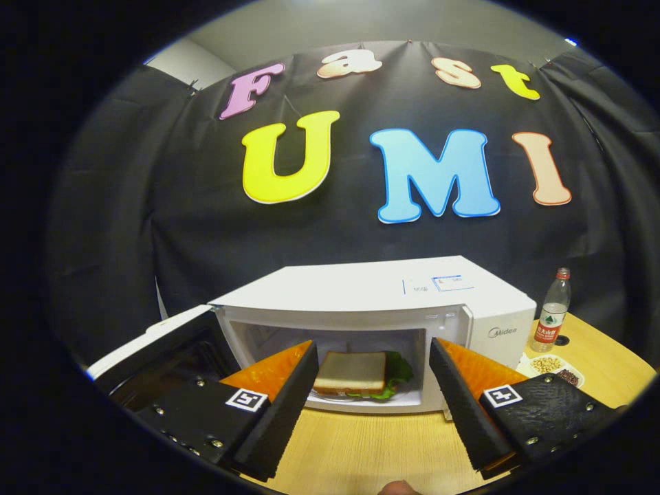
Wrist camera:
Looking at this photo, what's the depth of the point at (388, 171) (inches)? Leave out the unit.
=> 20.7
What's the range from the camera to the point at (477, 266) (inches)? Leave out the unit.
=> 13.0
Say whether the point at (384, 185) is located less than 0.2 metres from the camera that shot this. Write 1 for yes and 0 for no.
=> 0
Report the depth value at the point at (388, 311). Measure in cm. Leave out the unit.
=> 20.1
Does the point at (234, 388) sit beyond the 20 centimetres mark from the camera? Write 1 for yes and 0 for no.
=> 0
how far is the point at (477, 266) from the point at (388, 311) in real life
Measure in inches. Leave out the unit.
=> 9.7
